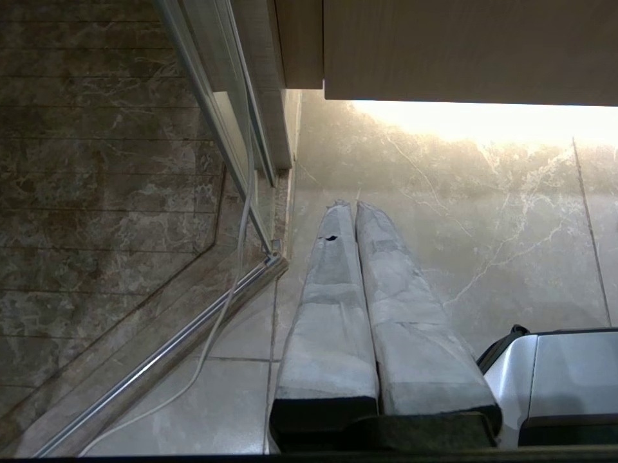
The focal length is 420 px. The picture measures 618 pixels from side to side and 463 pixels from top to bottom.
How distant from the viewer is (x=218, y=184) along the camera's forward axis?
783 mm

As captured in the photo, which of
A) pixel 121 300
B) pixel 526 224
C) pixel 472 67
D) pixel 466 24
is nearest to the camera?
pixel 466 24

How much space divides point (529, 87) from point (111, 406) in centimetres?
79.1

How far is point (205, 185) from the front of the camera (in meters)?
0.780

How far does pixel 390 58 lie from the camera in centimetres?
57.3

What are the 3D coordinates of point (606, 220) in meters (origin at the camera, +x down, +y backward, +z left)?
(-0.019, -0.772, -0.553)

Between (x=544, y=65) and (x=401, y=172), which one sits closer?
(x=544, y=65)

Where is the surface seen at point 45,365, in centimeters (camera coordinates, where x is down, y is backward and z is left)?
(21.2, -64.8, 41.8)

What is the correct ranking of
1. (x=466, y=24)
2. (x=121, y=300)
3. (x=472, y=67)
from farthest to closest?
(x=121, y=300) → (x=472, y=67) → (x=466, y=24)

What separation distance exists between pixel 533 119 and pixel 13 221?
1016 mm

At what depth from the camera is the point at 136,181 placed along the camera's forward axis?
776 millimetres

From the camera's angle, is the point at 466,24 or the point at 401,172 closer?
the point at 466,24

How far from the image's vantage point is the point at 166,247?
72.6 centimetres

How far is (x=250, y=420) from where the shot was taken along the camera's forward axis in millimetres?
639

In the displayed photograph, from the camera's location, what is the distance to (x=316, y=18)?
51.9 cm

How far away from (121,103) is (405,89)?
0.566 metres

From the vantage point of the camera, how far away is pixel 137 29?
0.903 m

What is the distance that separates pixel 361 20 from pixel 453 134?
1.311 feet

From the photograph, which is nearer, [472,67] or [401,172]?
[472,67]

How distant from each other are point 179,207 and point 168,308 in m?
0.187

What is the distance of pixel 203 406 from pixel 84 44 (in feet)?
2.576

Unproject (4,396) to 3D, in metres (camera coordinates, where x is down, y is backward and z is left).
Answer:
(0.256, -0.636, 0.473)

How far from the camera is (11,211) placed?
2.456 ft
